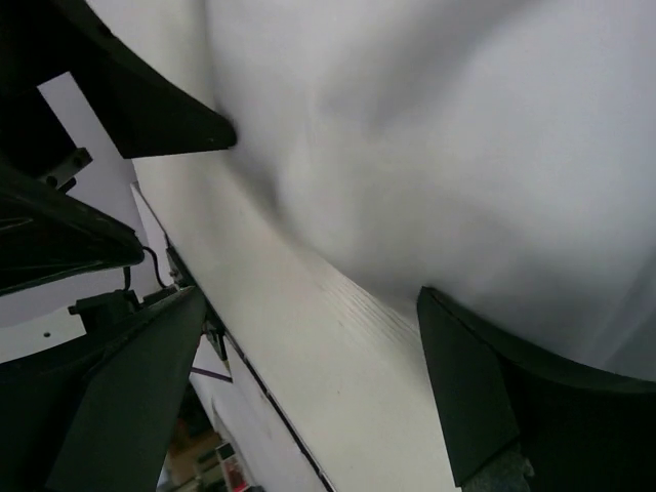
Checking: how far is pixel [380, 248] from my camera right now, in centimetres? Reply in plain English. The picture puts pixel [380, 248] at a depth of 17 cm.
Looking at this photo, is pixel [528, 29] farther from the camera than pixel [311, 424]? No.
How much depth separates pixel [155, 80] from pixel [340, 433], in centimetres? Reply in plain English. The depth gap between pixel [155, 80] and the farther pixel [340, 433] is 8 cm.
Work out how far pixel [137, 459] is from the camera's viewpoint. I need it in centimetres. Reply in plain English. The picture puts pixel [137, 459] at a depth of 10 cm.
